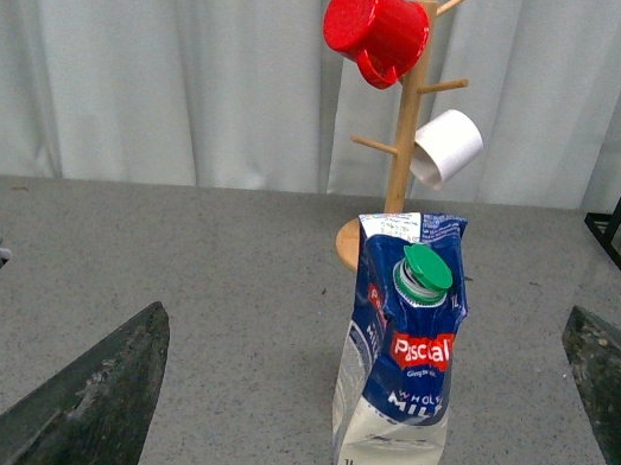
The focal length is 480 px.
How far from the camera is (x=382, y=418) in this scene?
0.28m

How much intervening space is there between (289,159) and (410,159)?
219 millimetres

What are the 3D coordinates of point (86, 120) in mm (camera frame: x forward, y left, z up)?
(670, 316, 158)

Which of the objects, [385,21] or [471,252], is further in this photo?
[471,252]

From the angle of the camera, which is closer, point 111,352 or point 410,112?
point 111,352

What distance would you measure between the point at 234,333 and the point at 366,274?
22.1 cm

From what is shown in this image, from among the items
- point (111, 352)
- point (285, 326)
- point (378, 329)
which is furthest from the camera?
point (285, 326)

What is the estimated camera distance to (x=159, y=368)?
0.10 metres

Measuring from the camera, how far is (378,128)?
2.124 feet

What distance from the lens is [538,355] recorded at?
467 mm

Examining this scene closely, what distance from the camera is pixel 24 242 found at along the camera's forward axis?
584 millimetres

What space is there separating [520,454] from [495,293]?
0.20 metres

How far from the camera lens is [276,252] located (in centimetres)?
58.8

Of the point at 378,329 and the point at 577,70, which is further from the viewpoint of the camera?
the point at 577,70

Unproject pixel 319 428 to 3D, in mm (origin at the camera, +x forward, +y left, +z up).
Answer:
(389, -8, -162)

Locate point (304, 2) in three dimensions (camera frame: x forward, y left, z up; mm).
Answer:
(570, 7, 276)

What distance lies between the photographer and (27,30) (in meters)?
0.62

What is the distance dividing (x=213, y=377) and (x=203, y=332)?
0.189 feet

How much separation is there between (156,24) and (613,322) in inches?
25.30

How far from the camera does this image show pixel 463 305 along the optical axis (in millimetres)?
253

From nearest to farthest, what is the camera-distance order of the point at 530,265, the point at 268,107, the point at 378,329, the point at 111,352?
the point at 111,352 → the point at 378,329 → the point at 530,265 → the point at 268,107

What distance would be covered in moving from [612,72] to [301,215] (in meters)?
0.45

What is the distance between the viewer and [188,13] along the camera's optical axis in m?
0.59
